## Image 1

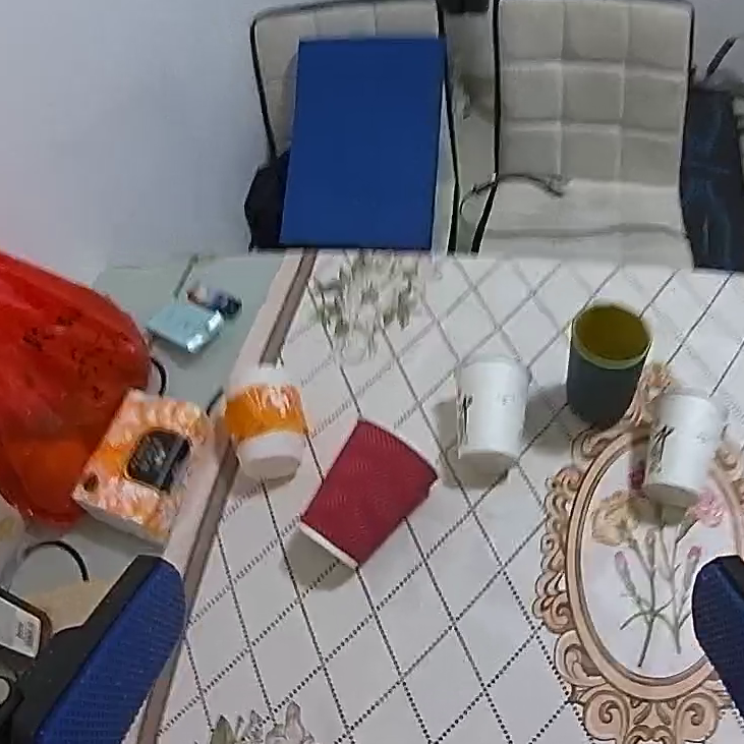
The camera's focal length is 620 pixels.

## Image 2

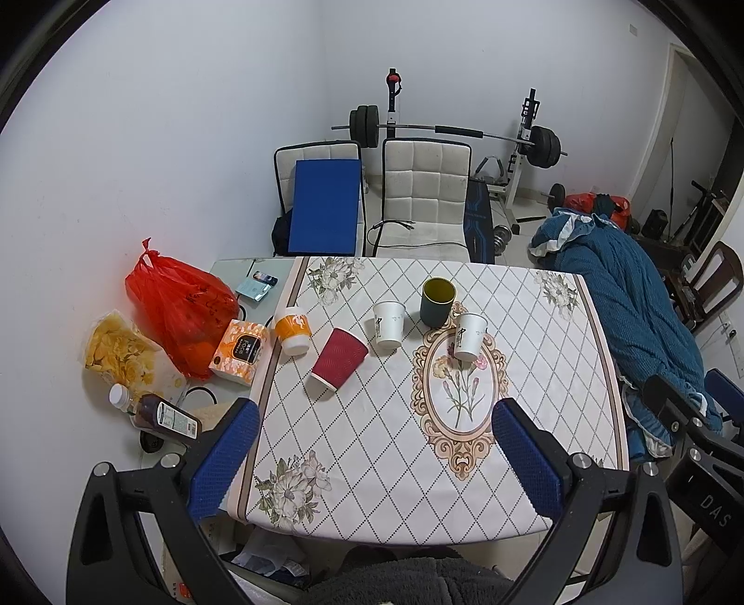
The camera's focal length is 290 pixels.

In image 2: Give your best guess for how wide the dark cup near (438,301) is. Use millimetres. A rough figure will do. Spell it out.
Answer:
Sixty-three millimetres
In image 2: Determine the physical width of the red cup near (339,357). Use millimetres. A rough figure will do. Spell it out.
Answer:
Seventy-four millimetres
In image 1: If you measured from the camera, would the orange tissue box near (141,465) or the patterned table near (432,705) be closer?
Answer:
The patterned table
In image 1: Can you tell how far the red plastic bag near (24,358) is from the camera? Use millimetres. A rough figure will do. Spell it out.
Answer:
Four hundred ninety-four millimetres
